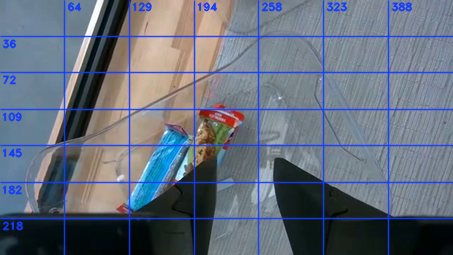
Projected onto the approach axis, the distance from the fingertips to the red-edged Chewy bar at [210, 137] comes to 130 mm.
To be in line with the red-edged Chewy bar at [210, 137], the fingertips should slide 29 mm to the left.
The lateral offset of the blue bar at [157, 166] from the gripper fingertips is 89 mm to the left.
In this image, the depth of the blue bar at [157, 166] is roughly 253 mm.
